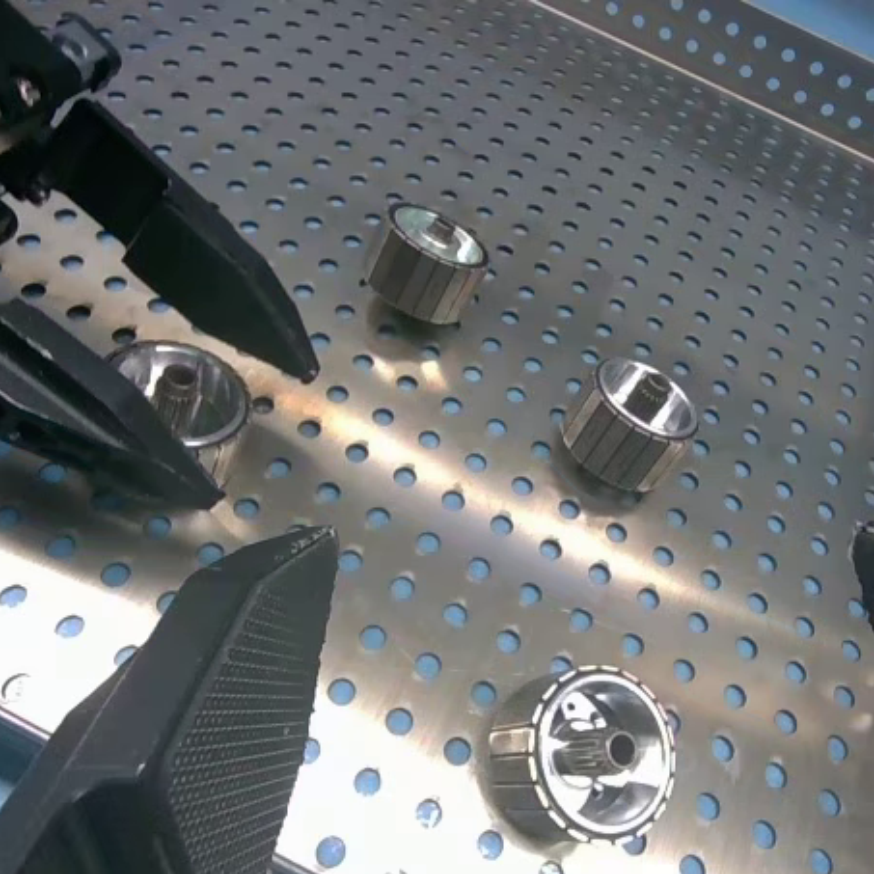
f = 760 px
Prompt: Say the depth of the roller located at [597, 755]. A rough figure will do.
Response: 16cm

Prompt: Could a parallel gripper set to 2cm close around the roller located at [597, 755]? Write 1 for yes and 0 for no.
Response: 0

